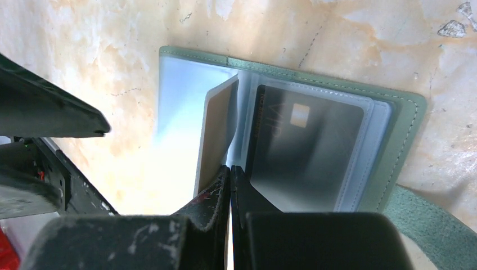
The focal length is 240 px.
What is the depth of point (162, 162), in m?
0.21
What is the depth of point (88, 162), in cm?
29.6
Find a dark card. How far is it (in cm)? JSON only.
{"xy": [305, 127], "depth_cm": 12.6}
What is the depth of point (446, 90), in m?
0.10
